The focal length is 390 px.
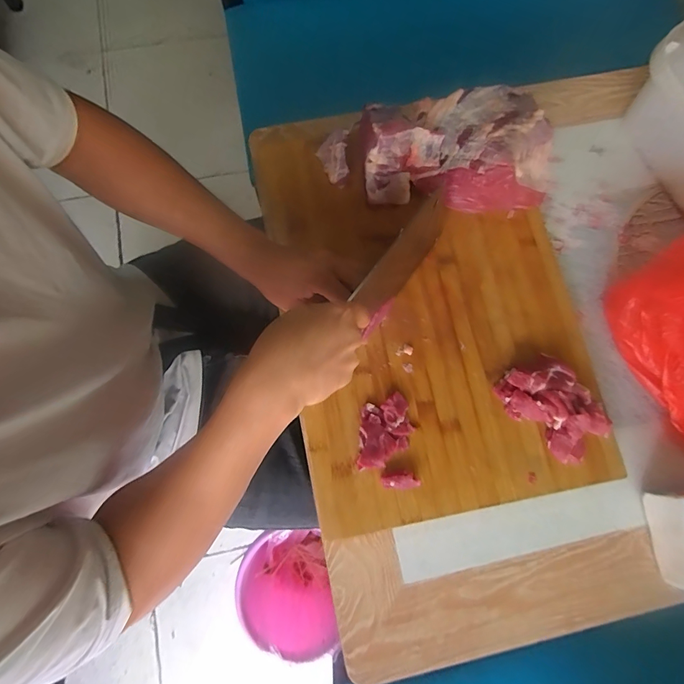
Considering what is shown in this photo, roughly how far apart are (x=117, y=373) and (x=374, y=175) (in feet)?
1.163

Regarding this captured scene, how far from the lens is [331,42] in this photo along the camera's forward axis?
1.208 meters

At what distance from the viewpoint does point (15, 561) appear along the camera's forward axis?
8.53 inches

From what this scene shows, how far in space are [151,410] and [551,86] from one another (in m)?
0.718

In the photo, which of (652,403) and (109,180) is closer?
(109,180)

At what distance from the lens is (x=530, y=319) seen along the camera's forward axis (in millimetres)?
474

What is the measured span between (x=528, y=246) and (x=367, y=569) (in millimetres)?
433

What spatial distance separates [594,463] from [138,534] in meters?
0.452

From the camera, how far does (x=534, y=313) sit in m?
0.476

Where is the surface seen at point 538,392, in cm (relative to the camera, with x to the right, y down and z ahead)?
(21.4, 5.5, 43.0)

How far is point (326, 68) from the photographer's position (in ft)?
4.104

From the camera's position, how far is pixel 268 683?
116.0 centimetres

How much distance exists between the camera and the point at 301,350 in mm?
299

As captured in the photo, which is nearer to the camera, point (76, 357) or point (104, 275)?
point (76, 357)

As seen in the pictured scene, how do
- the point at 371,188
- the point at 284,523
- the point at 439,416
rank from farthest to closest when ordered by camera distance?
1. the point at 284,523
2. the point at 371,188
3. the point at 439,416

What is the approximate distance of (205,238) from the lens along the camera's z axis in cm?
43.0

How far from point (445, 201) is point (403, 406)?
26.1 cm

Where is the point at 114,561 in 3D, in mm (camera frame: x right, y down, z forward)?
(-156, 151, 271)

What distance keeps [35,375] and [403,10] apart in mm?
1403

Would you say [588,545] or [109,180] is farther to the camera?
[588,545]

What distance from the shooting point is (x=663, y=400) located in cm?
49.5

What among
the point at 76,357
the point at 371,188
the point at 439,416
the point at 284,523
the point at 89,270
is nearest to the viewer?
the point at 76,357

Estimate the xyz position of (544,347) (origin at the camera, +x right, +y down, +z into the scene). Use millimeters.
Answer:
(238, 6, 464)
